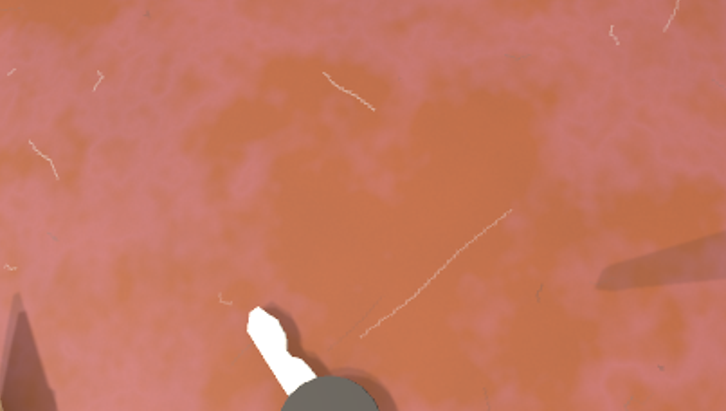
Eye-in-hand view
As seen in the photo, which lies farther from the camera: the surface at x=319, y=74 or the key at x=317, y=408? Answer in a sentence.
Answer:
Of the surface at x=319, y=74 and the key at x=317, y=408, the one with the larger depth is the surface at x=319, y=74.
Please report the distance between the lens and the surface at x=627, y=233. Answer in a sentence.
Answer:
The surface at x=627, y=233 sits 154 mm from the camera.
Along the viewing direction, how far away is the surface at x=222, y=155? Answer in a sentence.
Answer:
Along the camera's viewing axis, the surface at x=222, y=155 is 170 mm out.
